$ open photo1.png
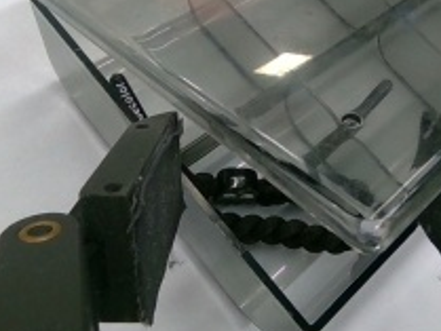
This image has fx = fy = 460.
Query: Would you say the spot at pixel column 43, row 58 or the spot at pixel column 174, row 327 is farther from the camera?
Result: the spot at pixel column 43, row 58
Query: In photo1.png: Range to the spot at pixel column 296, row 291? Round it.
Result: 6 in
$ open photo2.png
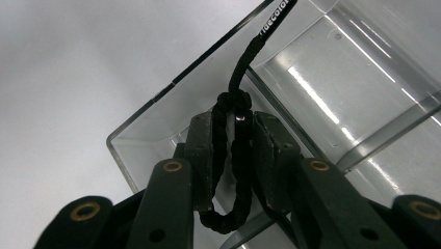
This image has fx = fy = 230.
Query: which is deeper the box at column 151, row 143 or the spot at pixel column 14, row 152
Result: the spot at pixel column 14, row 152
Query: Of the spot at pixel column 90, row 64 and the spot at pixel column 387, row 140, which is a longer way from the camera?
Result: the spot at pixel column 90, row 64
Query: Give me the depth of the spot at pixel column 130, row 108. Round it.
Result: 5 in
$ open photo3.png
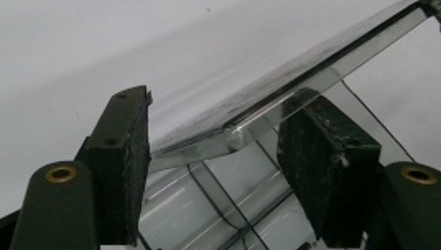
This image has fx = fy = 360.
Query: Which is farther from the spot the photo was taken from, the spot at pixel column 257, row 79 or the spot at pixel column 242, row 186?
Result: the spot at pixel column 257, row 79
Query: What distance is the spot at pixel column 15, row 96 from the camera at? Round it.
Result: 9 in
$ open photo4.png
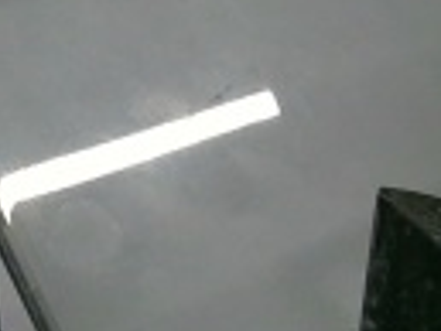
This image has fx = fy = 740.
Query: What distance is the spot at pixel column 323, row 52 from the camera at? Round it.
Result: 8 in
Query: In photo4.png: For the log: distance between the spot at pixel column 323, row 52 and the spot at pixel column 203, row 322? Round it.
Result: 3 in
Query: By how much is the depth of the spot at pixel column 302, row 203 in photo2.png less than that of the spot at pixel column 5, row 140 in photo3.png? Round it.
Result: 6 in
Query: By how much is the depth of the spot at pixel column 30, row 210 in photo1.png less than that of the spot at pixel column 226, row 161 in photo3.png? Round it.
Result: 4 in
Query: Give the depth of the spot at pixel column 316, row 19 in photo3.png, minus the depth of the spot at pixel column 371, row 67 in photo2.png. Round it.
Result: 10 in
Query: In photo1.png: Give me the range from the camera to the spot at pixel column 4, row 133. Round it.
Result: 6 in
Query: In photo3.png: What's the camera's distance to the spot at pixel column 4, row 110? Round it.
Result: 8 in
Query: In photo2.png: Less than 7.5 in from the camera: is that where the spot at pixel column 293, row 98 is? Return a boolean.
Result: true
